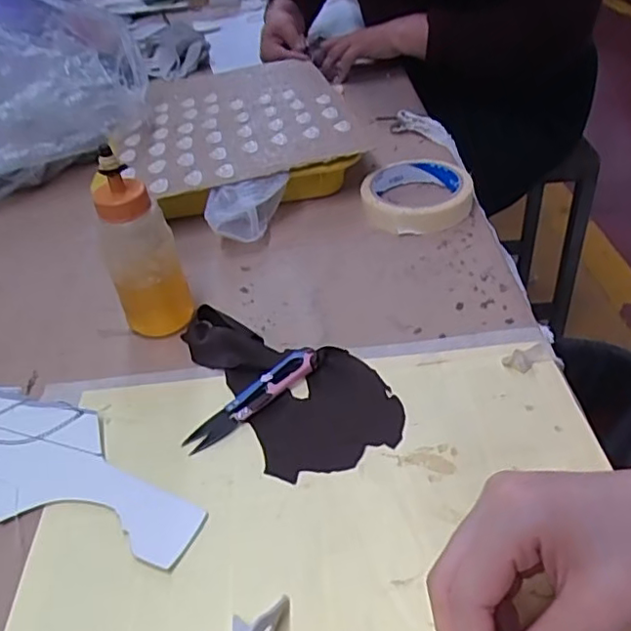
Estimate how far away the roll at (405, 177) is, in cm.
54.4
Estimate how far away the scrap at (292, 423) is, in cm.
39.4
